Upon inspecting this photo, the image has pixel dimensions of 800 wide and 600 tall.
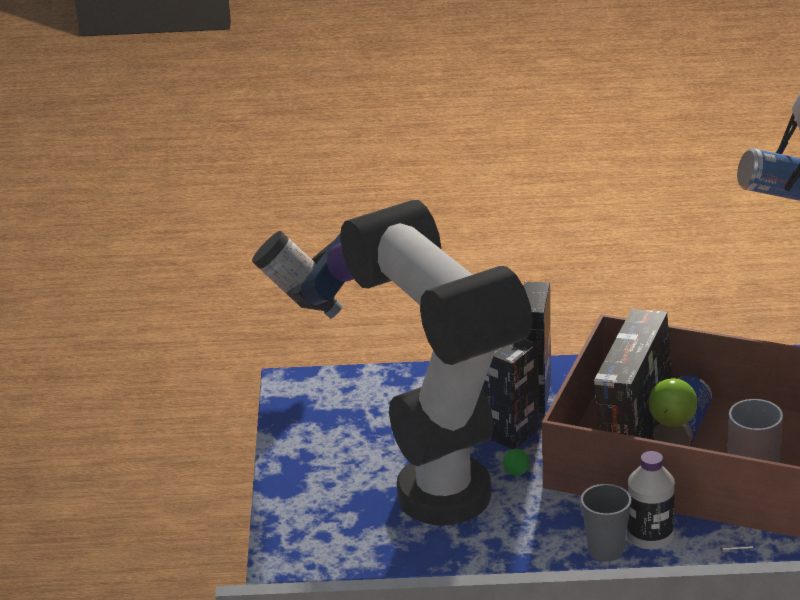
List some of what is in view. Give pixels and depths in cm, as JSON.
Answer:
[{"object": "mug", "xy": [755, 430], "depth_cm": 315.1}, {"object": "ball", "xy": [516, 462], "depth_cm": 323.8}]

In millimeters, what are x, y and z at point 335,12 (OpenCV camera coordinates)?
(-189, -845, 6438)

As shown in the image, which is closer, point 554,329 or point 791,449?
point 791,449

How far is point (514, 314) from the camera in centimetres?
290.1

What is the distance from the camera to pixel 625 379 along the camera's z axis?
3177 millimetres

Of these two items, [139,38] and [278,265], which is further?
[139,38]

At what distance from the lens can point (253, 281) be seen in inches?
204.60

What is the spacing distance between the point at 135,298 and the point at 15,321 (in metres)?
0.284

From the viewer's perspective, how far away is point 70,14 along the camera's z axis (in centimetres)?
651.0

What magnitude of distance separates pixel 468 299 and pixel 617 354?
430 millimetres

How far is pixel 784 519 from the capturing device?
122.22 inches

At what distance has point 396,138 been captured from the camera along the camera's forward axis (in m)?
5.765

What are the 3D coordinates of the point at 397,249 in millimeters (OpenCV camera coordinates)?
(-4, -72, 3121)

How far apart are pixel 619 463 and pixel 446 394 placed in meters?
0.303

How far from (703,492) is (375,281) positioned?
22.13 inches

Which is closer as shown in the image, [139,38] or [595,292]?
[595,292]

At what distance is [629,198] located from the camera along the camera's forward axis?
17.866 ft

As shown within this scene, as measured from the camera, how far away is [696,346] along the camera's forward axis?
3364mm
